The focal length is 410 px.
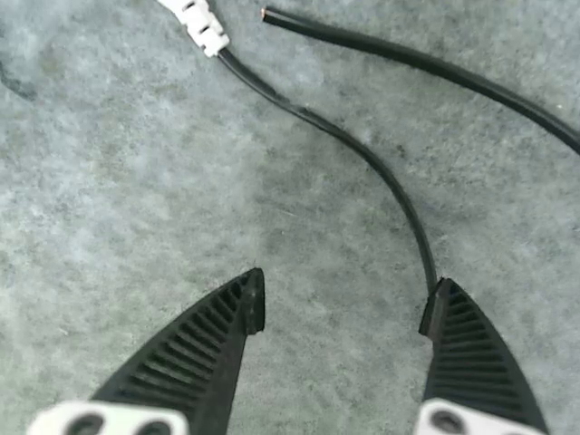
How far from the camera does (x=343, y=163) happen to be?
13.6 centimetres

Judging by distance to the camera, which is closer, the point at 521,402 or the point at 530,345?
the point at 521,402

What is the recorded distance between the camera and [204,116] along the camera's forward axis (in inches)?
5.18

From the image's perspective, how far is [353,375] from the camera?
14.9cm

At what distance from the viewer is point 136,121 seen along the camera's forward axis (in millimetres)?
131

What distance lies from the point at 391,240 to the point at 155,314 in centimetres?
8.6

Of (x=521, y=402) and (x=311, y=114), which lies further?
(x=311, y=114)

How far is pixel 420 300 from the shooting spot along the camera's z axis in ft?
0.474

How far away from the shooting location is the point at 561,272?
0.145m

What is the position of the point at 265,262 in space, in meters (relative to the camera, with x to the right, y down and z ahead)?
(-0.012, 0.015, 0.140)

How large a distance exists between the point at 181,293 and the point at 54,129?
67 millimetres

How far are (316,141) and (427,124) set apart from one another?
3.7 centimetres

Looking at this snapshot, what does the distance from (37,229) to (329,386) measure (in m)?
0.114

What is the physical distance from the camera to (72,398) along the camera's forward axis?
14.5cm

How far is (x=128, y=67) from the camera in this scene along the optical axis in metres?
0.128

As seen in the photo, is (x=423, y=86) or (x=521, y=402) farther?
(x=423, y=86)

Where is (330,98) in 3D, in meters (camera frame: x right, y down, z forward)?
(0.010, -0.038, 0.132)
